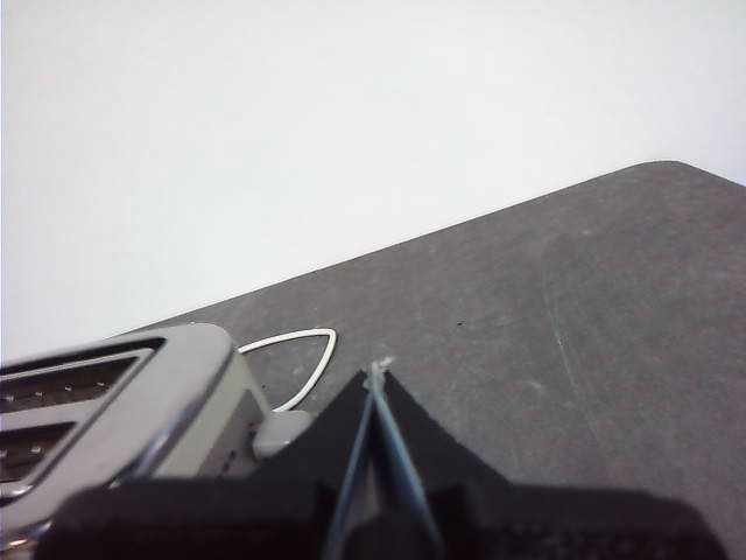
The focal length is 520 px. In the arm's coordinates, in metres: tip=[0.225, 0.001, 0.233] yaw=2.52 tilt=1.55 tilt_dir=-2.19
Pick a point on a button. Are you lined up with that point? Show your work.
Button: at (281, 432)
Where the gripper would land if lowered vertically: below the picture
Gap right in the picture ≈ -0.082 m
Gap up in the picture ≈ 0.112 m
Picture right, in the arm's axes = (cos(yaw), sin(yaw)) = (cos(2.52), sin(2.52)) = (-0.813, 0.582)
Picture up, in the arm's axes = (-sin(yaw), cos(yaw)) = (-0.582, -0.813)
Move = gap right · picture right + gap up · picture up = -0.082 · (-0.813, 0.582) + 0.112 · (-0.582, -0.813) = (0.001, -0.139) m
Goal = tip + move = (0.225, 0.001) + (0.001, -0.139) = (0.226, -0.138) m
Length of the move = √(0.001² + (-0.139)²) = 0.139 m
Lined up (within 0.02 m)? 0.139 ≥ 0.02, so no
